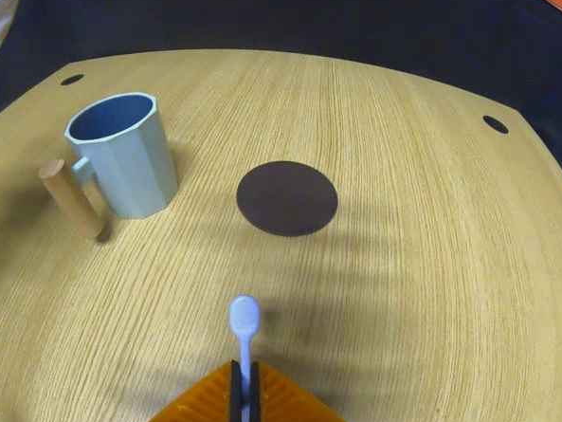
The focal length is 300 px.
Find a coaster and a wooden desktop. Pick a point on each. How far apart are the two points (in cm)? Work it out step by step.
Coaster: at (287, 198), depth ~ 25.5 cm
Wooden desktop: at (436, 267), depth ~ 20.8 cm
Gap across the image ~ 13.5 cm
Depth gap = 25.5 - 20.8 = 4.7 cm
Total distance = sqrt(gap across the image**2 + depth gap**2) = sqrt(13.5**2 + 4.7**2) = 14.3 cm
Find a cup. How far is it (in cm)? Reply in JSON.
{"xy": [119, 154], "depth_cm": 18.7}
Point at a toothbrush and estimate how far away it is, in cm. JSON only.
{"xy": [244, 321], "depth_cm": 13.7}
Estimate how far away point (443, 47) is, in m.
0.34
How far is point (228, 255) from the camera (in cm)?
22.7
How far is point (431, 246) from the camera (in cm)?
22.0
